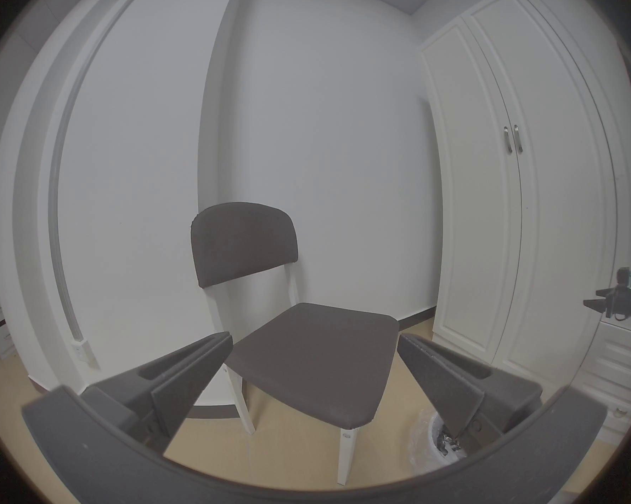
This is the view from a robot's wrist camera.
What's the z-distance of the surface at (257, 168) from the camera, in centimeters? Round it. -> That's 72 cm.
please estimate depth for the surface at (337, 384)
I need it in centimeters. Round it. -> Looks like 30 cm.
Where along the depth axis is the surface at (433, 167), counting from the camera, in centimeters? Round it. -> That's 101 cm.
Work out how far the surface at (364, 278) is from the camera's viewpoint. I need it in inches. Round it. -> Approximately 38 in.
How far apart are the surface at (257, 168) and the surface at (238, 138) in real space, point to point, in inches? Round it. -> Estimated: 6 in.
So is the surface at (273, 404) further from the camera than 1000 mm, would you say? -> No.
